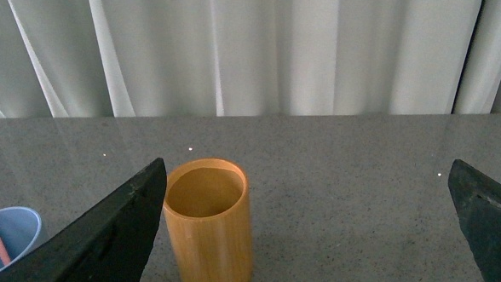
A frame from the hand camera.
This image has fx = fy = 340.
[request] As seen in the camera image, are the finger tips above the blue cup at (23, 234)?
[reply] yes
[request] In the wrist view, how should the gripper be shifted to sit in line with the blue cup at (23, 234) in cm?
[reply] left 26.0 cm; down 22.4 cm
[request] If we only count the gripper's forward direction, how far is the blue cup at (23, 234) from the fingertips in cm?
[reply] roughly 14.4 cm
